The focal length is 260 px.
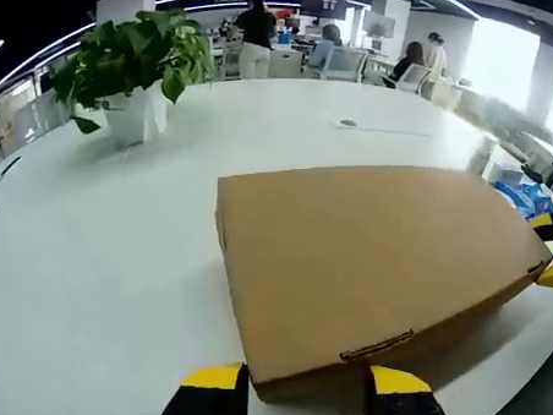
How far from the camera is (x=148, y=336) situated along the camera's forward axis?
18.8 centimetres

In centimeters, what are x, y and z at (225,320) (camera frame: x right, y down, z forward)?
(-4.6, 9.5, 20.4)

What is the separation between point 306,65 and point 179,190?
287.9cm

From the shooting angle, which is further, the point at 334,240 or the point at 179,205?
the point at 179,205

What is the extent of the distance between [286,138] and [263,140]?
0.147 ft

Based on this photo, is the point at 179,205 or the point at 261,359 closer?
the point at 261,359

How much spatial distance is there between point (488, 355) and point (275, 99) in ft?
2.503

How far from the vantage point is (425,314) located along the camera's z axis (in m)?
0.107

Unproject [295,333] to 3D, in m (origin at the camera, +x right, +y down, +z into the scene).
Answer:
(0.007, 0.055, 0.103)

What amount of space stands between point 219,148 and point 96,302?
1.080ft

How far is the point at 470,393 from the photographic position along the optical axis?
0.434 feet

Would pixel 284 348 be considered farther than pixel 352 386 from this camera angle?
No

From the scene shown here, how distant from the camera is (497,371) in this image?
141 mm

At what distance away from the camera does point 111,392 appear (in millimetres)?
142

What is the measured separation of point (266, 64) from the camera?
248.9cm

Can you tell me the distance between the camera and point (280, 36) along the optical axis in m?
4.387

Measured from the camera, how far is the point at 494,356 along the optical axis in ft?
0.506

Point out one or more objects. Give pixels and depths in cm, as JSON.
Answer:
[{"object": "potted plant", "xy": [136, 63], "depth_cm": 36.4}, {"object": "shut brown cardboard shoe box", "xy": [370, 254], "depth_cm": 13.9}, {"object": "white table", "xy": [88, 249], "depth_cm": 26.7}]
